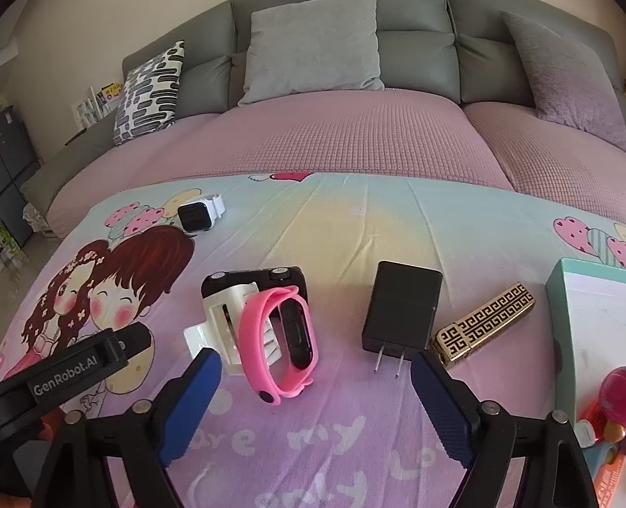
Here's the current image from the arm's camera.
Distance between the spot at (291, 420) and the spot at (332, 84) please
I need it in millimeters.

~716 millimetres

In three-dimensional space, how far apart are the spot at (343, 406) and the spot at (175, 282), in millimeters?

~176 millimetres

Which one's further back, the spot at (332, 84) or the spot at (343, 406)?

the spot at (332, 84)

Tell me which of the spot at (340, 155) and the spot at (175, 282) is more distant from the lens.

the spot at (340, 155)

